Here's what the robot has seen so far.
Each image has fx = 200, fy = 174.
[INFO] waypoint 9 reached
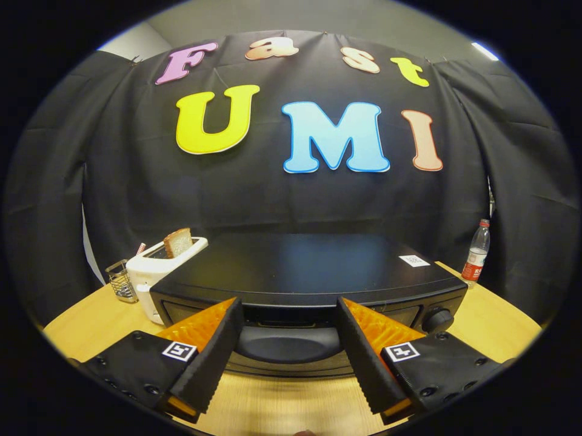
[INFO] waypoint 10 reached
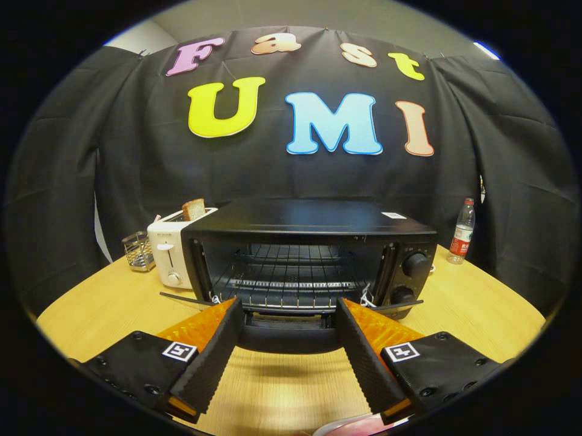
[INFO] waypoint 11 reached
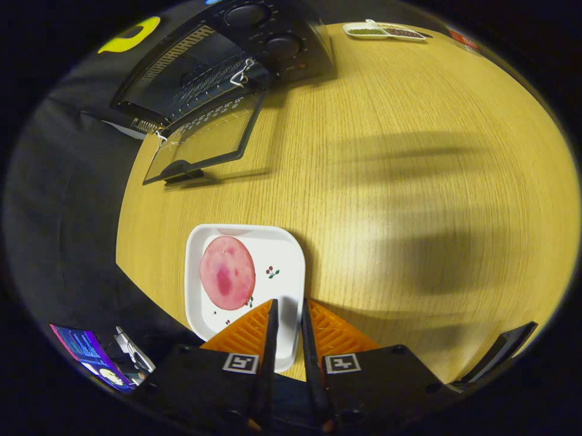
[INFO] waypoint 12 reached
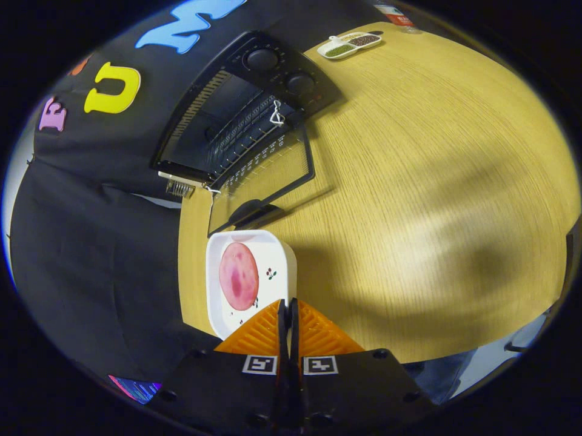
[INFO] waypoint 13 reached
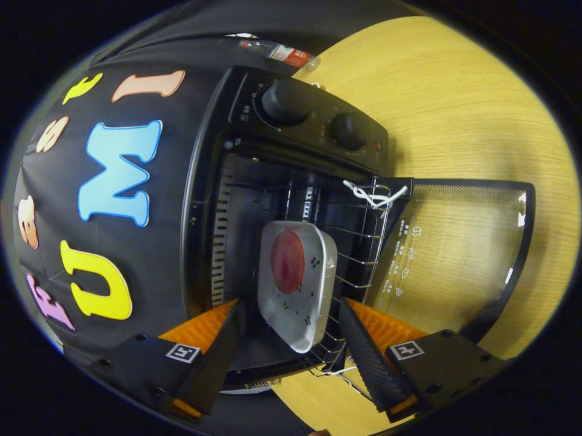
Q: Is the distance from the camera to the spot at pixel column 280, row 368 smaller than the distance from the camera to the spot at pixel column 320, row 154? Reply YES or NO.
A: NO.
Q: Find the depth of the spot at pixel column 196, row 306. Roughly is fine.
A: 11 cm.
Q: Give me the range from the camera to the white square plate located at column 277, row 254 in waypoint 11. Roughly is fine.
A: 16 cm.
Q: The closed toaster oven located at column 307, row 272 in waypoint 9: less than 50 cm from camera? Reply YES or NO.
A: YES.
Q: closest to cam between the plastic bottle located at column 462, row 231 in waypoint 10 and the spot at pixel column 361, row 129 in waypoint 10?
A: The plastic bottle located at column 462, row 231 in waypoint 10.
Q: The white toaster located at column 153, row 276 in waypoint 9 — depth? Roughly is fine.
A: 25 cm.
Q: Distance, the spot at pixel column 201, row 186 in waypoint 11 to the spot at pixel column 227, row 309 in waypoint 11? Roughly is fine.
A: 18 cm.
